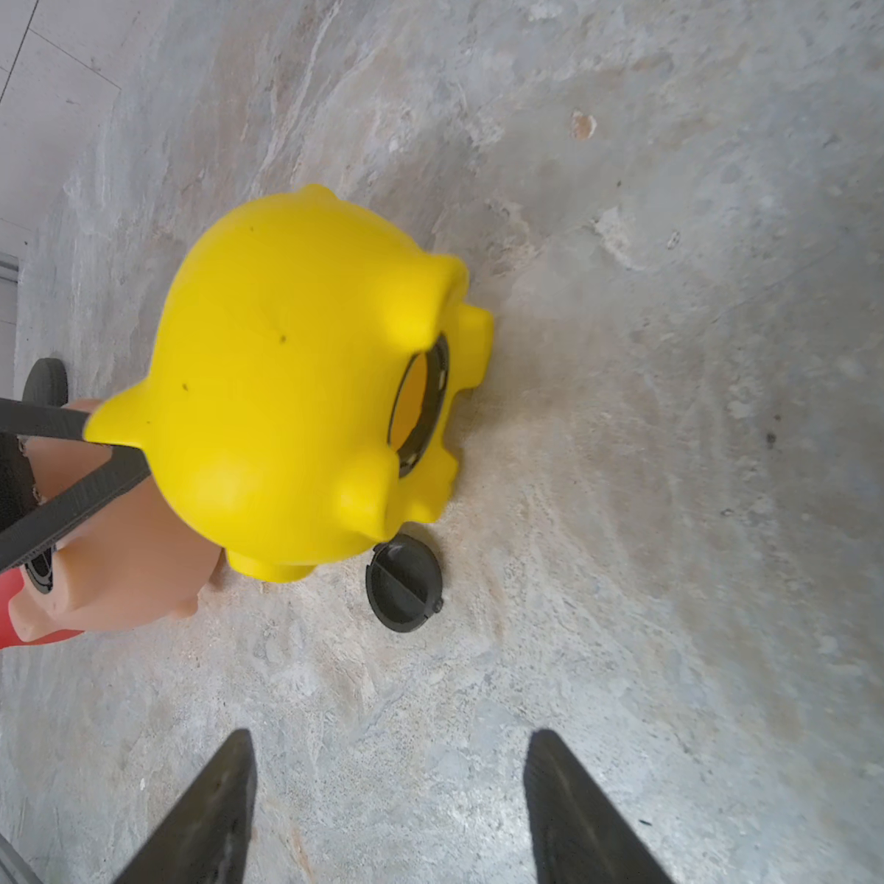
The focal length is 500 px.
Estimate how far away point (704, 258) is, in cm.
14.7
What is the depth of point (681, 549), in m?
0.14
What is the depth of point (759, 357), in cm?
13.6
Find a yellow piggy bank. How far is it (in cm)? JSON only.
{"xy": [320, 336], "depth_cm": 12.2}
